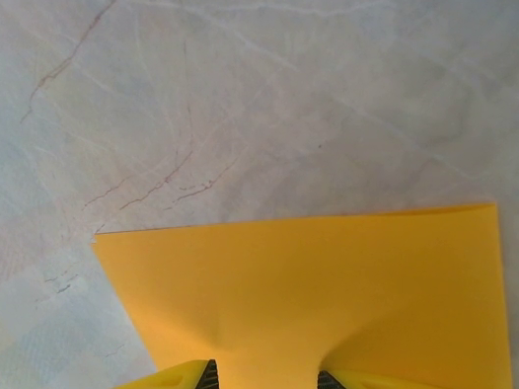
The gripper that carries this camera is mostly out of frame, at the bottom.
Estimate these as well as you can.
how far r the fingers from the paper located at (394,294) approximately 39 millimetres
